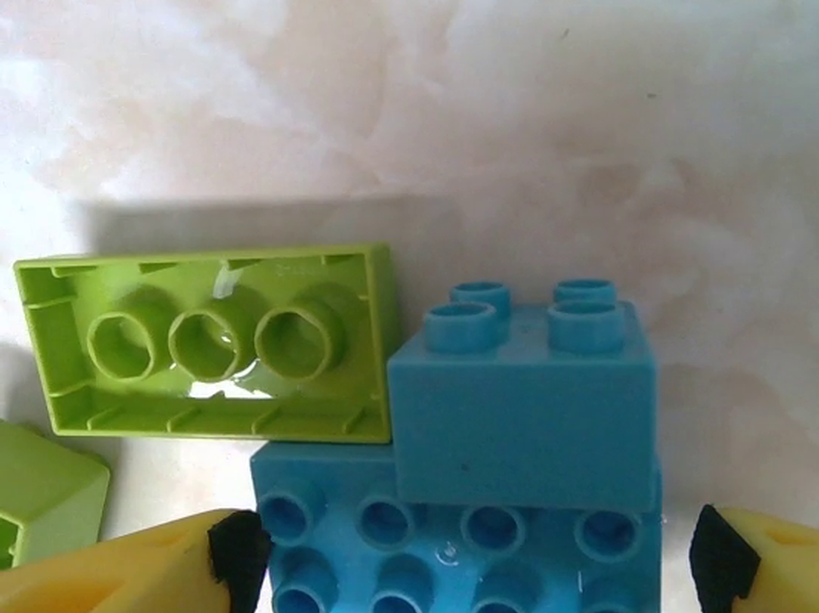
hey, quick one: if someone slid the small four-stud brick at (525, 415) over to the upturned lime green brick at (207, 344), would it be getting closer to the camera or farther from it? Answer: farther
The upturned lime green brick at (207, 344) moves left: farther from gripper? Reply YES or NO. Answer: YES.
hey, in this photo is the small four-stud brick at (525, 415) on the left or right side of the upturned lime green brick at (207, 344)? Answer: right
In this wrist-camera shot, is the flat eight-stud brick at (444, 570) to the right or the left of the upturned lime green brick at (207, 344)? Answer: right
